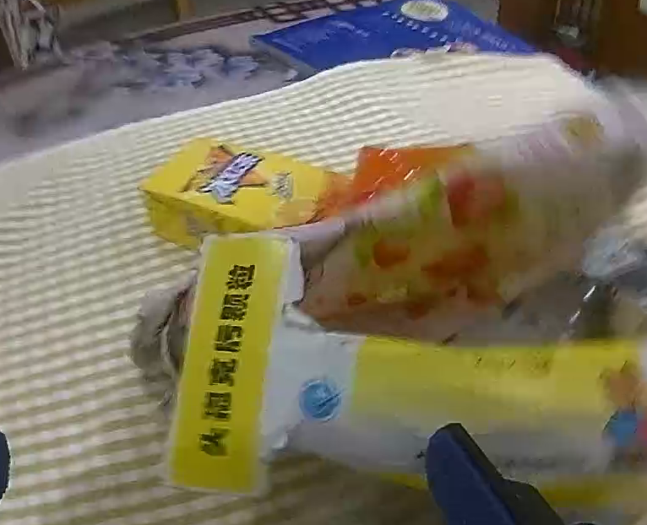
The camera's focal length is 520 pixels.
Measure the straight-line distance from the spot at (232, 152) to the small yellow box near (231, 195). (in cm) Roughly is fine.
4 cm.
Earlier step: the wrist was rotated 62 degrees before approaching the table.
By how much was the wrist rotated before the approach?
62 degrees
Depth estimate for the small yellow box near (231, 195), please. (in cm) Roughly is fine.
26 cm.
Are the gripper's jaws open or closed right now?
Open
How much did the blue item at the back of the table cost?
The photo can't tell me what it cost.
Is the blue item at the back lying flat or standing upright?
Lying flat
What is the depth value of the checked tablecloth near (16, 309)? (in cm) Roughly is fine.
26 cm.
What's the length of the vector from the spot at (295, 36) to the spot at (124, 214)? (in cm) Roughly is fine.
30 cm.
